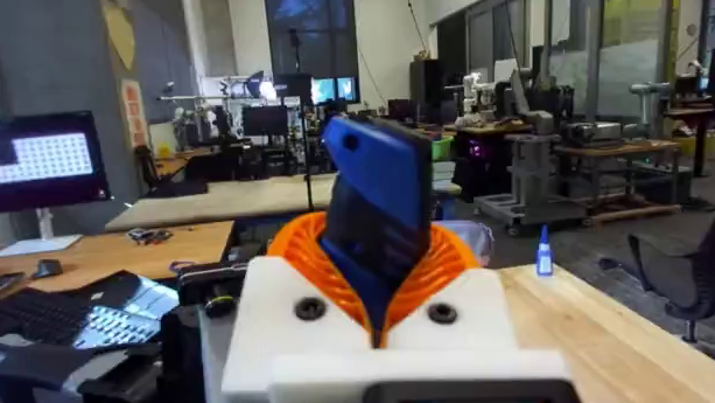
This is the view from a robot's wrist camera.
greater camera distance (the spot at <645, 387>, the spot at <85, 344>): the spot at <85, 344>
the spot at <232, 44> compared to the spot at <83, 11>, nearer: the spot at <83, 11>
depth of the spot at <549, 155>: 393 cm
